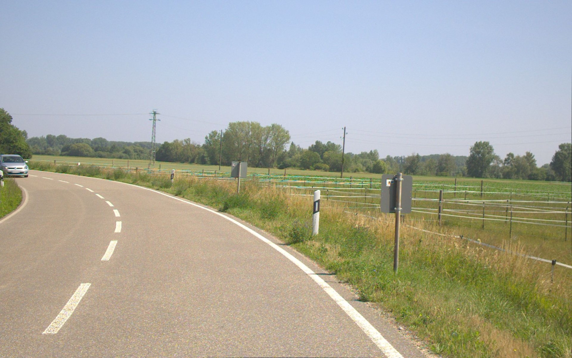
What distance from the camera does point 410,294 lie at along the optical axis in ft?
37.4

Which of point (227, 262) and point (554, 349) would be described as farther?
point (227, 262)

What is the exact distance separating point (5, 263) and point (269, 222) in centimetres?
976

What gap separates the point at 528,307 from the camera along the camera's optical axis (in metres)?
11.5

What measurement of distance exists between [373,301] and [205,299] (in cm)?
185

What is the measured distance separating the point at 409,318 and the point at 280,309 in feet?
4.59

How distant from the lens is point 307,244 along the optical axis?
59.0ft

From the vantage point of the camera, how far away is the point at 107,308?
35.0ft

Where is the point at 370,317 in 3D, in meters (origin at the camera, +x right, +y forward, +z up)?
(0.85, 9.99, -1.38)

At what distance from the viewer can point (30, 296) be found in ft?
37.6

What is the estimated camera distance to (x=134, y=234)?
20.5m

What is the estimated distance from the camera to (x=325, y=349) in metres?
8.38

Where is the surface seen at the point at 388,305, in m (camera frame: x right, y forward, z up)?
(1.10, 10.75, -1.36)

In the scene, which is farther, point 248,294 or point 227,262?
point 227,262

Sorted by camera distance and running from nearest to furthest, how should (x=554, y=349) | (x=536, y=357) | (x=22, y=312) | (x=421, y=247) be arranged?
(x=536, y=357) → (x=554, y=349) → (x=22, y=312) → (x=421, y=247)

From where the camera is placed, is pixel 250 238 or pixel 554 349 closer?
pixel 554 349

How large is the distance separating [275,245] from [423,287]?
247 inches

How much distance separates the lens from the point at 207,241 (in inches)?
743

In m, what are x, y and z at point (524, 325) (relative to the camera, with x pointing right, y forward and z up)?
(2.33, 9.90, -1.44)

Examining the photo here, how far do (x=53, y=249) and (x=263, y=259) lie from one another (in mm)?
3989

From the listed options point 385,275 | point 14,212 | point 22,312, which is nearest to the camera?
point 22,312

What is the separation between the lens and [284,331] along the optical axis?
9165 mm

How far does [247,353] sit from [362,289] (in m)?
4.17
